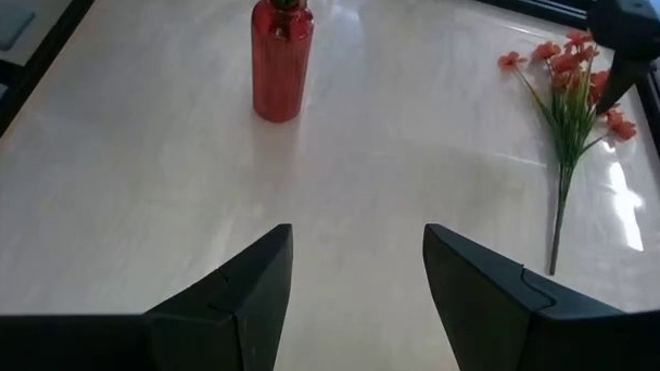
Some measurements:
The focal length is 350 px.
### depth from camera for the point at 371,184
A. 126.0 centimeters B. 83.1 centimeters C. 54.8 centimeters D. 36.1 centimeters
D

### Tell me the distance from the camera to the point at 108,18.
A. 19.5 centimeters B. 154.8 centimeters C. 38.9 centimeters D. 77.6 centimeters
C

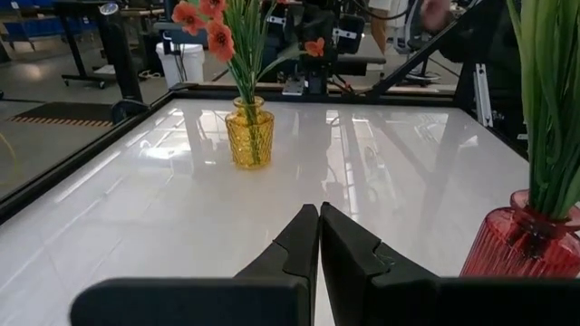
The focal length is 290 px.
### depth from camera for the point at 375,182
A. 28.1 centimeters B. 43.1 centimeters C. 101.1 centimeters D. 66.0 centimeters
B

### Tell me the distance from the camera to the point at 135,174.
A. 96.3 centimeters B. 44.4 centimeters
B

